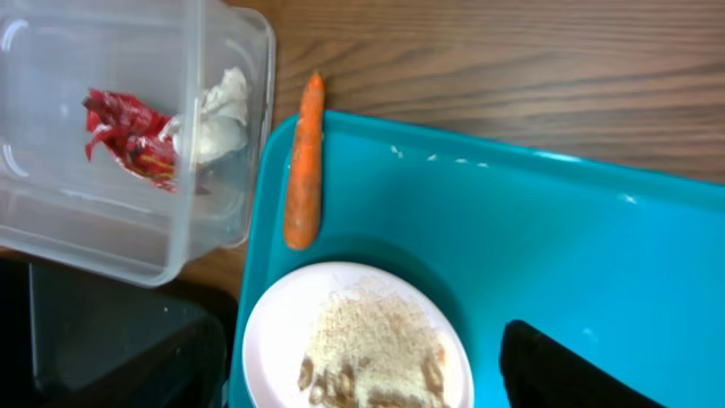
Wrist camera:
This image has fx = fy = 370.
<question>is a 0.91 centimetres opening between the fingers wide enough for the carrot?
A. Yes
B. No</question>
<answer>B</answer>
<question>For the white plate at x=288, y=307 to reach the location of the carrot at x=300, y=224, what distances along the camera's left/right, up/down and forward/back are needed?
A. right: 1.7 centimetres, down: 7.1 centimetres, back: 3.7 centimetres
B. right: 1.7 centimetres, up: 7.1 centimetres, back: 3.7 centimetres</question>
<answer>B</answer>
